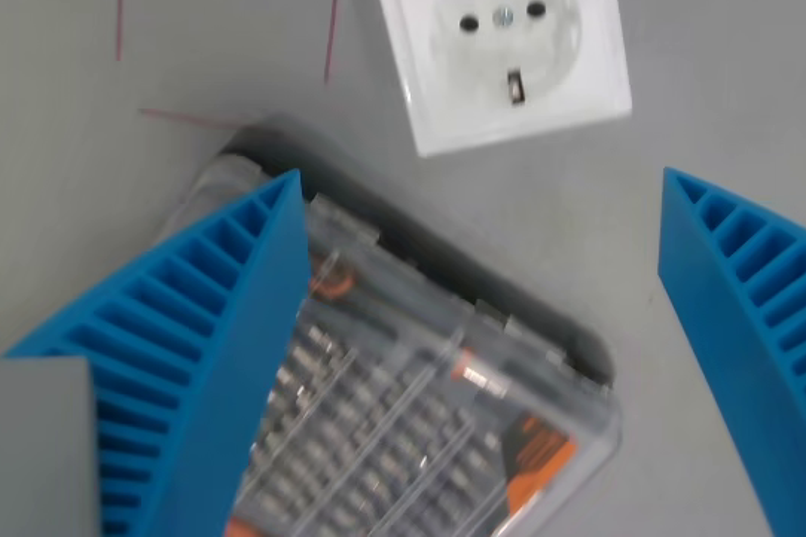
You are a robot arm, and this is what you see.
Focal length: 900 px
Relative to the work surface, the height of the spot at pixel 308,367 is 19 millimeters.
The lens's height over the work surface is 282 millimeters.
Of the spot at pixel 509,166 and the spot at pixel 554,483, the spot at pixel 554,483 is higher.
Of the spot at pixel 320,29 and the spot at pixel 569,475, the spot at pixel 569,475 is higher.
